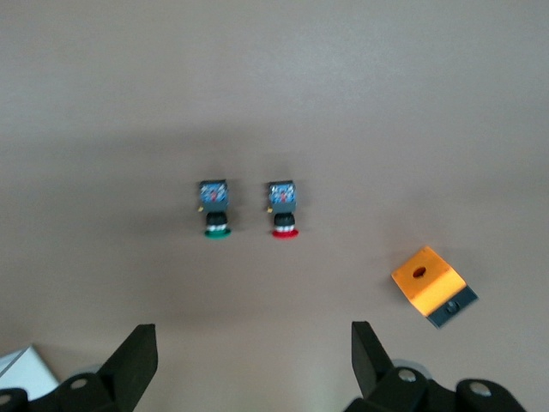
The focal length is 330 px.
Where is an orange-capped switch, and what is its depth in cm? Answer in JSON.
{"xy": [430, 282], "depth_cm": 44.8}
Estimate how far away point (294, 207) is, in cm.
45.4
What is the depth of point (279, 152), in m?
0.46
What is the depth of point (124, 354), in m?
0.12
